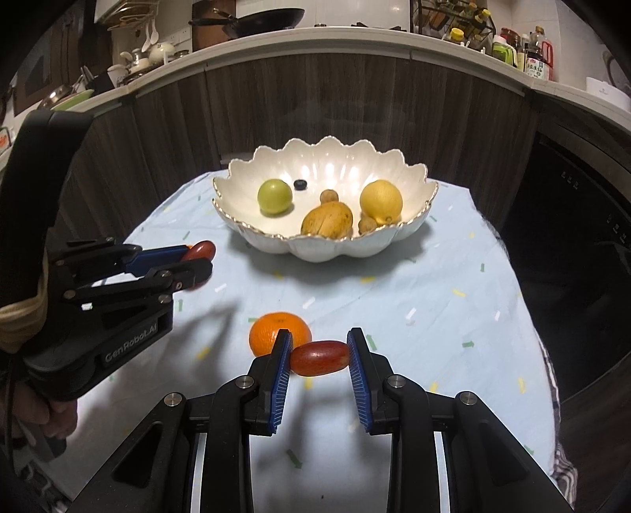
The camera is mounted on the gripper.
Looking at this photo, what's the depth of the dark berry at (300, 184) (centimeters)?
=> Roughly 36.1 centimeters.
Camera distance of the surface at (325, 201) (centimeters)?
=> 31.9 centimeters, roughly.
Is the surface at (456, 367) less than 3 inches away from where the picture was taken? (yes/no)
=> No.
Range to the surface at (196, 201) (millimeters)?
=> It's 368 millimeters away.
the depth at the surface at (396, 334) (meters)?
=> That's 0.198 meters.
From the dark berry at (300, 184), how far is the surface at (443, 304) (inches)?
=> The distance is about 10.6 inches.
